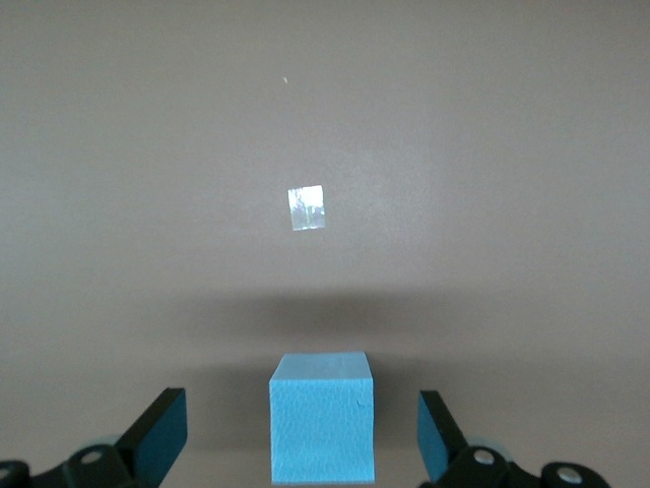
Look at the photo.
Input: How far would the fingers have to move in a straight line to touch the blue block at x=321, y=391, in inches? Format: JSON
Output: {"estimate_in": 2.1}
